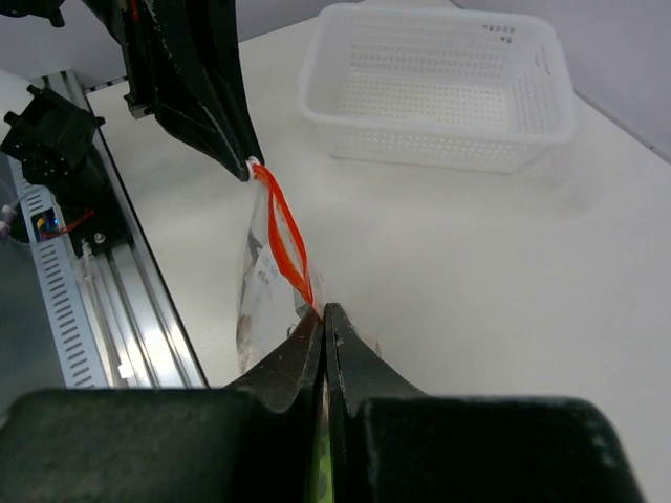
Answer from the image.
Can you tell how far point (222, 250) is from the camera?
0.521 m
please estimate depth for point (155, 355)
0.450 m
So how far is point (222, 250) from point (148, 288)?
0.099 m
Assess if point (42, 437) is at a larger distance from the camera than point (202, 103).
no
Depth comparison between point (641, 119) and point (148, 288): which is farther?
point (641, 119)
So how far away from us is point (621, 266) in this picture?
0.509 m
